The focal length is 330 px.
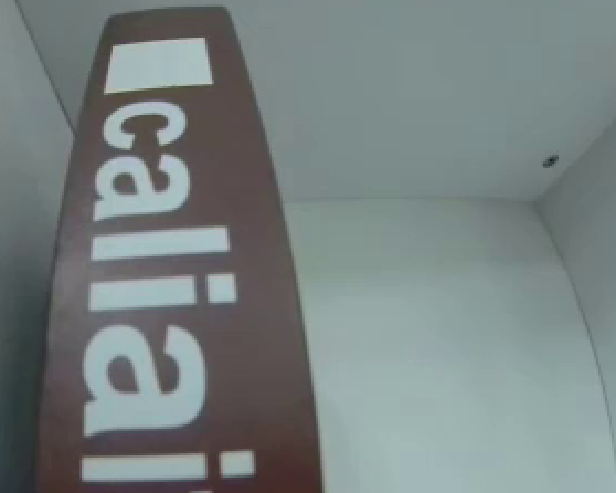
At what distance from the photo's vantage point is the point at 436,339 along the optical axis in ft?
0.757

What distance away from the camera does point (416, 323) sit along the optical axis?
23.2cm

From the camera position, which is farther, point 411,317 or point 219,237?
point 411,317

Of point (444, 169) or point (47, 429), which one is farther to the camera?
point (444, 169)

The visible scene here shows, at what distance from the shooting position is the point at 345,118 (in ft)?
0.644

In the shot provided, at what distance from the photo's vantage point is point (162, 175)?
2.84 inches

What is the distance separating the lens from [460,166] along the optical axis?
10.25 inches

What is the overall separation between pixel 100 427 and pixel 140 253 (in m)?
0.035

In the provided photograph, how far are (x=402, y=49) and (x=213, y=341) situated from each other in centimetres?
17.3

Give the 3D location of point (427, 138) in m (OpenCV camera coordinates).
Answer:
(0.078, -0.070, 0.226)

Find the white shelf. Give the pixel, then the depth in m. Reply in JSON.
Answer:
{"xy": [431, 334], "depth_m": 0.232}

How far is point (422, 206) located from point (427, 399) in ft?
0.485

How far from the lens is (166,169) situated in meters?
0.073

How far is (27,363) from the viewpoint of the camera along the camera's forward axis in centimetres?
6.3

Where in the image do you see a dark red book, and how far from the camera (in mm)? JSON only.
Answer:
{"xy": [179, 359], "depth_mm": 52}

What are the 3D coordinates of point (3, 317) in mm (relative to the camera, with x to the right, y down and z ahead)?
(-73, 14, 57)

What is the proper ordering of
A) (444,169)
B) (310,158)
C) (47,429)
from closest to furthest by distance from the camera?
(47,429)
(310,158)
(444,169)

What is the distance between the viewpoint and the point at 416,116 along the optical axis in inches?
8.20

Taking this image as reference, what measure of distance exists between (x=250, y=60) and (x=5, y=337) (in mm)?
150
